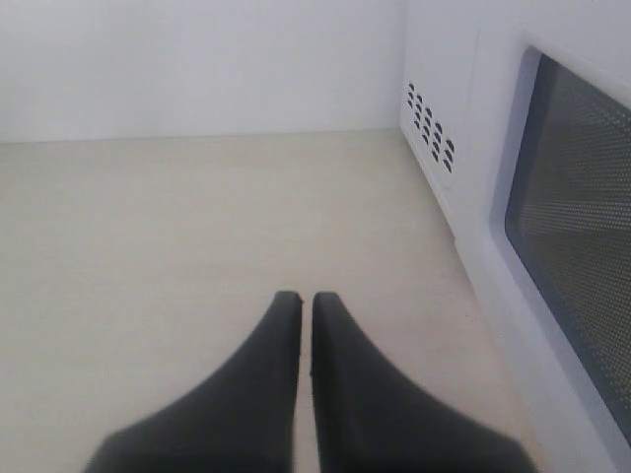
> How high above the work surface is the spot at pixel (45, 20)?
It's 15.7cm up.
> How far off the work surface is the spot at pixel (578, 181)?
Its height is 14.9cm.
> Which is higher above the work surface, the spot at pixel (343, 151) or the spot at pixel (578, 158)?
The spot at pixel (578, 158) is higher.
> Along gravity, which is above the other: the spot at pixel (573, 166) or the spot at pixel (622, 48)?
The spot at pixel (622, 48) is higher.
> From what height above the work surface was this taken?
It's 27.1cm up.
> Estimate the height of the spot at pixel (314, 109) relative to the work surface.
It's 3.4cm up.
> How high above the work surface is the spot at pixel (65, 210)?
It's 0.0cm up.
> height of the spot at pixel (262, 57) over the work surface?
It's 10.4cm up.
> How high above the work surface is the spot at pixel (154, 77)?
Its height is 8.5cm.
